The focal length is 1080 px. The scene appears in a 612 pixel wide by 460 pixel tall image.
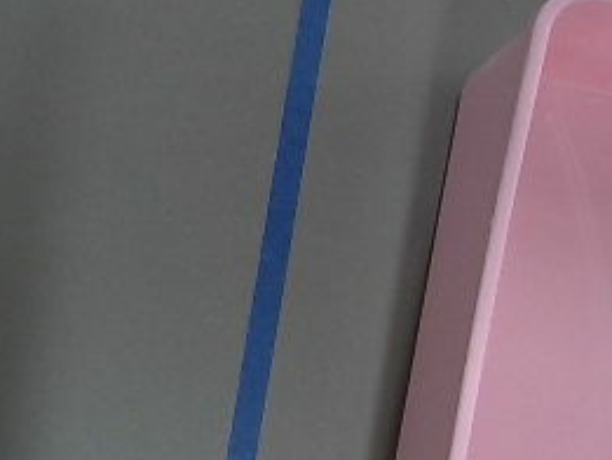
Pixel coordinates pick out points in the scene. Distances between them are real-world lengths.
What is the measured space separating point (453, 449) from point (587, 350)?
0.123m

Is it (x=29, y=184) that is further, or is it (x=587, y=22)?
(x=29, y=184)

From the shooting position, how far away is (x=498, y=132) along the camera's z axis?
297mm

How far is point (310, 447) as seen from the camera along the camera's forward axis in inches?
14.91

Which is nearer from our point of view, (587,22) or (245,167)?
(587,22)

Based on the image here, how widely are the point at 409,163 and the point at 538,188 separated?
0.148 ft

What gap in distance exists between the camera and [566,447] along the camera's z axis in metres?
0.386

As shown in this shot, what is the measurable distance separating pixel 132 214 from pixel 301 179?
5.9 centimetres

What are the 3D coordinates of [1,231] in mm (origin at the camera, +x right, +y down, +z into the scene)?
(-103, 0, 363)

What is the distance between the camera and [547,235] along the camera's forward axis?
38.1 centimetres

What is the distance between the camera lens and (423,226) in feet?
1.245

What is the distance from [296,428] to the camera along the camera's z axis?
378 millimetres

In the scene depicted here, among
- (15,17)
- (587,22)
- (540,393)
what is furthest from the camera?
(540,393)

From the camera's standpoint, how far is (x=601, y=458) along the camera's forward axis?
38.8 cm

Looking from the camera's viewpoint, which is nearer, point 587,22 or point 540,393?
point 587,22

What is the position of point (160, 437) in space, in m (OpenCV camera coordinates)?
(-0.050, 0.071, 0.372)

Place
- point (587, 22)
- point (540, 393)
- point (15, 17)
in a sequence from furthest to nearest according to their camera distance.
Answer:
point (540, 393) > point (15, 17) > point (587, 22)

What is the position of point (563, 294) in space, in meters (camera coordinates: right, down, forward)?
(0.089, 0.022, 0.384)

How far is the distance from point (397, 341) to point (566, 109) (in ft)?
0.325

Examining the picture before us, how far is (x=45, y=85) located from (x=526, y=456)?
209 mm

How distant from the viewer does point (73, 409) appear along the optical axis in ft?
1.209

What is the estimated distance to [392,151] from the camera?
14.84 inches
